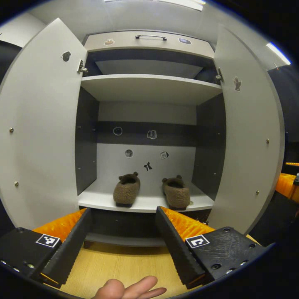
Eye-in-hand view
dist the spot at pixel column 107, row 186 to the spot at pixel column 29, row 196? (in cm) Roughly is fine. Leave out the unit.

40

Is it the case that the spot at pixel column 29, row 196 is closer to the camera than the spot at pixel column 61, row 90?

yep

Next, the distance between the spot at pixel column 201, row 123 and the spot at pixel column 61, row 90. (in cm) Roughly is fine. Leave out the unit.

57

